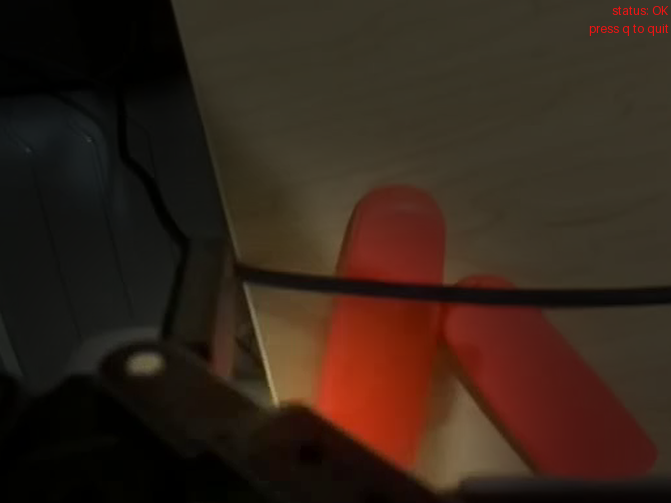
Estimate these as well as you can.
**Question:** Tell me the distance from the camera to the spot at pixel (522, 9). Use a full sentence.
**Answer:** The spot at pixel (522, 9) appears at a camera distance of 12.8 inches.

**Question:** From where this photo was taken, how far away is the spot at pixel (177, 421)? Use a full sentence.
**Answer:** The camera's distance to the spot at pixel (177, 421) comes out to 4.1 inches.

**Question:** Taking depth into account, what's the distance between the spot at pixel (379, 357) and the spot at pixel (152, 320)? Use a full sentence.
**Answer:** In the real scene, the spot at pixel (379, 357) and the spot at pixel (152, 320) are separated by 25.9 inches, point to point.

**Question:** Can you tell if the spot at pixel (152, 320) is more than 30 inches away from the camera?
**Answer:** Yep

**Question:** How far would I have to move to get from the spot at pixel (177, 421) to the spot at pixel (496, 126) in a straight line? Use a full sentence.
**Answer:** The direct distance between the spot at pixel (177, 421) and the spot at pixel (496, 126) works out to 10.1 inches.

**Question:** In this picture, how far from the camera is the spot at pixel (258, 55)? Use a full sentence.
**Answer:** In camera coordinates, the spot at pixel (258, 55) has a depth of 13.0 inches.

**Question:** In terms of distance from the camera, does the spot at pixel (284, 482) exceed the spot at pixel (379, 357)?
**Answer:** Nope

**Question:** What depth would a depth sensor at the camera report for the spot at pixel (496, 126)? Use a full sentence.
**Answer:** Relative to the camera, the spot at pixel (496, 126) sits at a depth of 13.5 inches.

